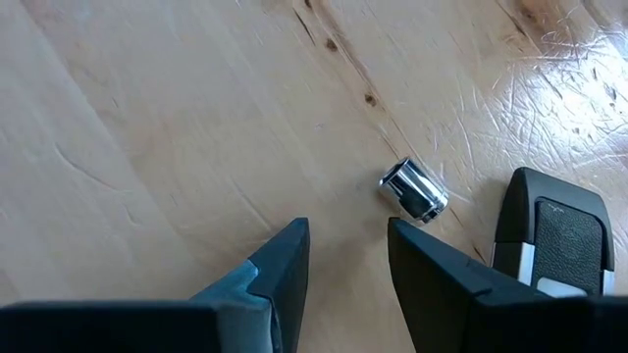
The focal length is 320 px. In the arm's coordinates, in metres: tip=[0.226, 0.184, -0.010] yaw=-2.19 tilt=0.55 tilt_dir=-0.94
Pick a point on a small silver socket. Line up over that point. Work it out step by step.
Small silver socket: at (414, 189)
Going straight down, the gripper lands at: (345, 232)
Error right in the picture ≈ 0.023 m
Error up in the picture ≈ 0.015 m
Picture right, in the arm's axes = (cos(yaw), sin(yaw)) = (cos(-2.19), sin(-2.19)) = (-0.580, -0.814)
Picture up, in the arm's axes = (-sin(yaw), cos(yaw)) = (0.814, -0.580)
Move = error right × picture right + error up × picture up = 0.023 × (-0.580, -0.814) + 0.015 × (0.814, -0.580) = (-0.001, -0.027) m
Goal = tip + move = (0.226, 0.184) + (-0.001, -0.027) = (0.225, 0.157) m
Distance to move = √((-0.001)² + (-0.027)²) = 0.027 m
Lined up before the move (within 0.02 m)? 0.027 ≥ 0.02, so no
